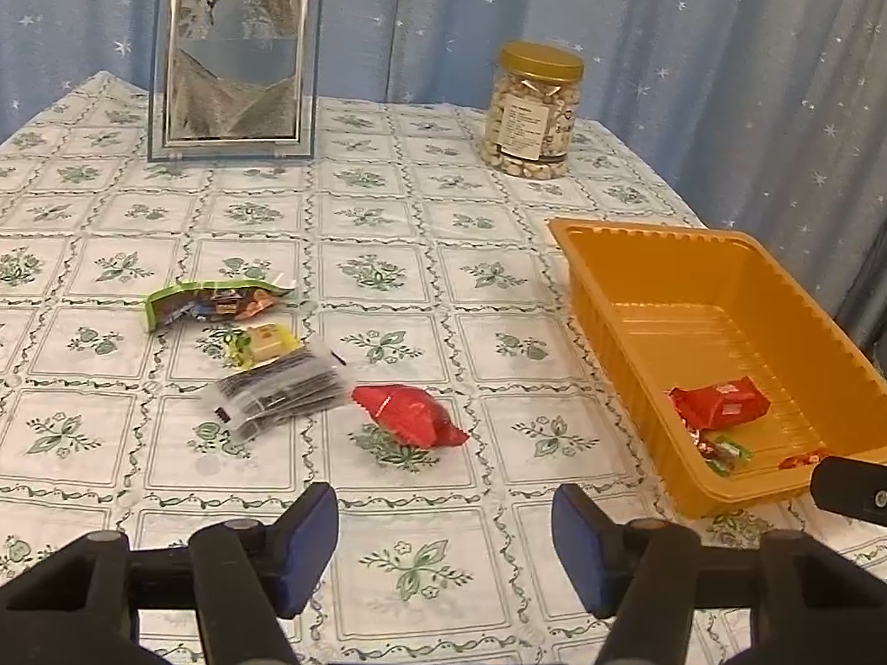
**Question:** If you crop this photo a little at a time from the bottom edge, which of the red packet located at (401,408) or the green packet located at (236,299) gets cut off first?
**Answer:** the red packet

**Question:** Assuming grippers parked at each side edge of the image and the closer one picks things up, will the left gripper pick up the green packet located at (236,299)?
**Answer:** yes

**Question:** If I flick the green packet located at (236,299) sideways toward whichever left-or-right border of the image is closest, does it go left or right?
**Answer:** left

**Question:** Which edge of the photo, left or right, is the orange tray located at (671,306) farther from?
**Answer:** left

